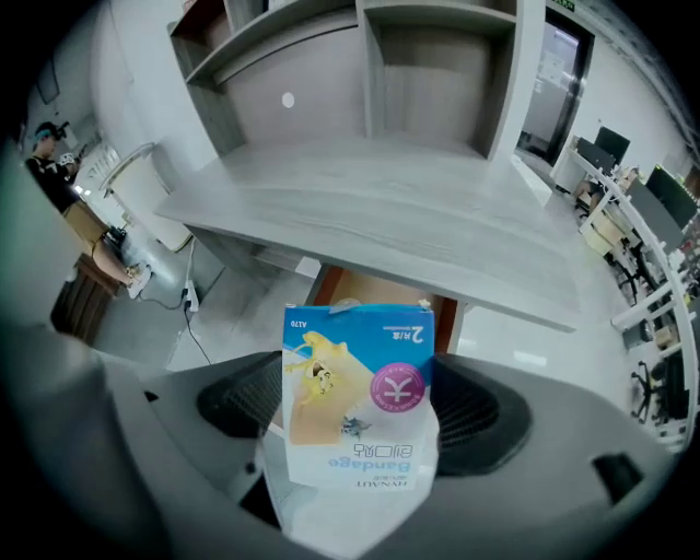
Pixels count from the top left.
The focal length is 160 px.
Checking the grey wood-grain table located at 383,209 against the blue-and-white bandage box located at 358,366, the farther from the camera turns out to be the grey wood-grain table.
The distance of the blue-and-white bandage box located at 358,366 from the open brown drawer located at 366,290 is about 188 millimeters.
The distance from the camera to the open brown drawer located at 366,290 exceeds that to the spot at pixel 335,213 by 95 millimeters.
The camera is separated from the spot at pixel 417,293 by 250 millimeters.
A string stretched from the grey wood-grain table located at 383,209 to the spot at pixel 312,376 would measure 163 millimeters.
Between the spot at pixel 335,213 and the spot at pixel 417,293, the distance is 172 millimeters.
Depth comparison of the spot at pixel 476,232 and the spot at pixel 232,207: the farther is the spot at pixel 232,207.
